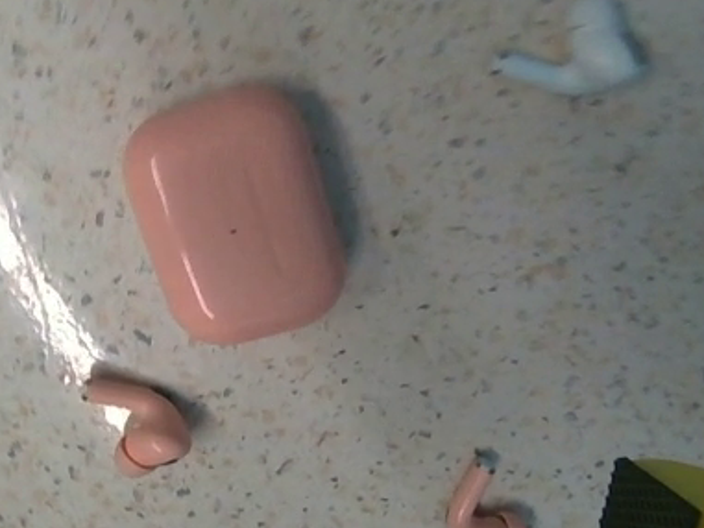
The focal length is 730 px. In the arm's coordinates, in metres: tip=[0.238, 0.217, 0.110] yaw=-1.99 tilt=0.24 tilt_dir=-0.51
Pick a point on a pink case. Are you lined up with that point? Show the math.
Pink case: pixel (233, 213)
Going straight down, the gripper lands at: (277, 304)
Error right in the image: about -0.010 m
Error up in the image: about 0.022 m
Image right, in the arm's axes = (cos(yaw), sin(yaw)) = (cos(-1.99), sin(-1.99)) = (-0.407, -0.913)
Image up, in the arm's axes = (-sin(yaw), cos(yaw)) = (0.913, -0.407)
Move = error right * image right + error up * image up = -0.010 * (-0.407, -0.913) + 0.022 * (0.913, -0.407) = (0.024, 0.000) m
Target = tip + move = (0.238, 0.217) + (0.024, 0.000) = (0.262, 0.217) m
Length of the move = sqrt(0.024^2 + 0.000^2) = 0.024 m
Lined up (within 0.02 m)? 0.024 >= 0.02, so no
